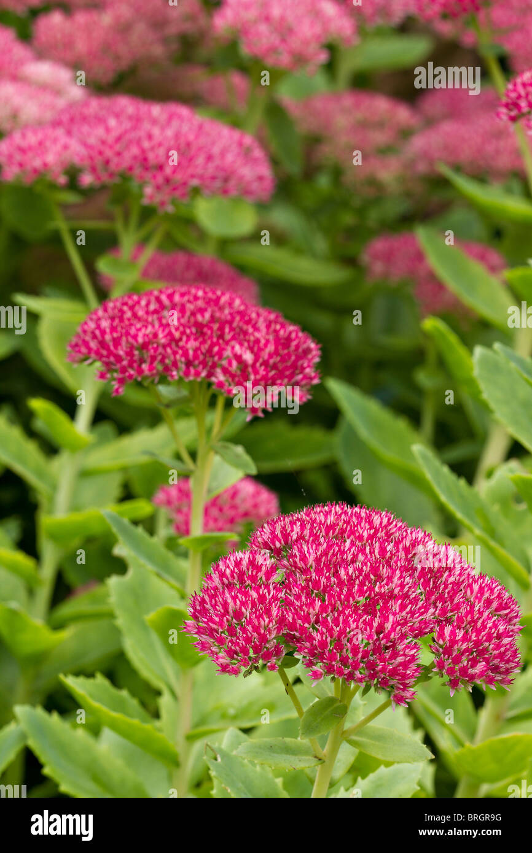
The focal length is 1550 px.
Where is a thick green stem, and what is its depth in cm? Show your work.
Location: (332, 748)
Endpoints: (319, 798), (346, 684)
Apparent size = √((346 - 319)² + (798 - 684)²) = 117 px
Real size ≈ 4.4 cm
Distance from the camera = focal length · real size / apparent size = 1550 · 4.4 / 117 = 58.3 cm
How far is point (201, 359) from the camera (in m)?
0.693
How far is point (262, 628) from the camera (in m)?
0.559
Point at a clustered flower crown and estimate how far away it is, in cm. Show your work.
Location: (356, 603)
Endpoints: (203, 588), (518, 623)
Apparent size = √((518 - 203)² + (623 - 588)²) = 317 px
Real size ≈ 11.7 cm
Distance from the camera = focal length · real size / apparent size = 1550 · 11.7 / 317 = 57.2 cm
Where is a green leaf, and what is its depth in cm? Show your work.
Location: (76, 758)
Endpoints: (15, 710), (146, 796)
Apparent size = √((146 - 15)² + (796 - 710)²) = 157 px
Real size ≈ 7.6 cm
Distance from the camera = focal length · real size / apparent size = 1550 · 7.6 / 157 = 75.0 cm
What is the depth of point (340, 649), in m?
0.553
